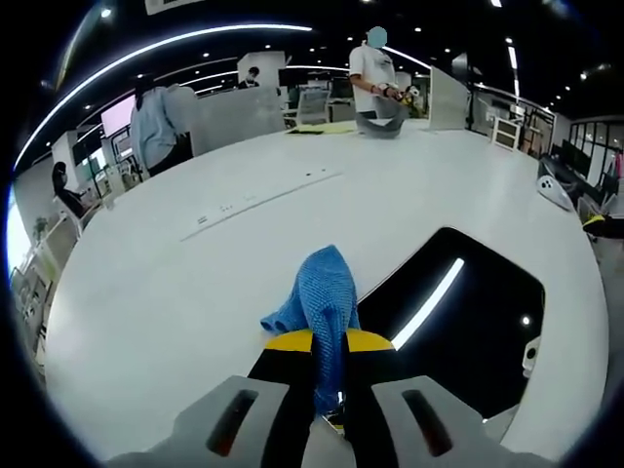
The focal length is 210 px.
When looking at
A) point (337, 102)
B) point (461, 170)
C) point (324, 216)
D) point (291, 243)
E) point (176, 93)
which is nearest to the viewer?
point (291, 243)

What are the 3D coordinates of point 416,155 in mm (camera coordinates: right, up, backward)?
(239, 213, -460)

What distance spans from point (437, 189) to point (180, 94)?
192.1 cm

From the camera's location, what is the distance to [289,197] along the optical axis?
29.9 centimetres

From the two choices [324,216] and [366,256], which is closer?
[366,256]

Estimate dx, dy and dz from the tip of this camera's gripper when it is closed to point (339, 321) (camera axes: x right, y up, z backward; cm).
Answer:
(1.1, 0.6, 2.0)

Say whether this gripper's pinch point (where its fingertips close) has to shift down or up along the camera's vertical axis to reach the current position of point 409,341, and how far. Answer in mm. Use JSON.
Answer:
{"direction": "down", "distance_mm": 20}

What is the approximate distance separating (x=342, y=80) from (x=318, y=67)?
0.80 metres

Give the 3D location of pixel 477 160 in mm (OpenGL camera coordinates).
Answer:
(482, 246, -480)

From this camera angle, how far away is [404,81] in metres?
4.41

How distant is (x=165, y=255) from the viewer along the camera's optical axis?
21.0 cm

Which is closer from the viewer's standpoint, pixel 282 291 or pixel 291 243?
pixel 282 291

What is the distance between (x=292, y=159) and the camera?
45.2 centimetres

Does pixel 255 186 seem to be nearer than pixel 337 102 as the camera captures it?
Yes

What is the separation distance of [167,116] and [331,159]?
1.64 meters

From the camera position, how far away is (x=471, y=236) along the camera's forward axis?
20.7 centimetres

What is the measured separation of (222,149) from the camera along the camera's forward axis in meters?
0.68

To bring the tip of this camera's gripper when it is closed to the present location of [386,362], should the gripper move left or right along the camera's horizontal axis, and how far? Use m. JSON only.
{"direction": "right", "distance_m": 0.028}

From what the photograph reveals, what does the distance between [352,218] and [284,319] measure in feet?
0.52

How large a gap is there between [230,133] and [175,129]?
3.164 ft

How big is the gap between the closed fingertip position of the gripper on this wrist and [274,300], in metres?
0.05

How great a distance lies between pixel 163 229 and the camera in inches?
10.31

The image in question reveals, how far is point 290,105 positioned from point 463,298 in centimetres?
425.0

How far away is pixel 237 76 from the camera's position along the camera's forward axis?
13.506ft

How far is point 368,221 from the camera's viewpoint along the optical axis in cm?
24.0

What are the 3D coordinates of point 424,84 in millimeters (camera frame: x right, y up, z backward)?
(2932, 4487, -4194)

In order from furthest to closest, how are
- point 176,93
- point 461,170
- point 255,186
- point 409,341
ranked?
point 176,93 → point 461,170 → point 255,186 → point 409,341
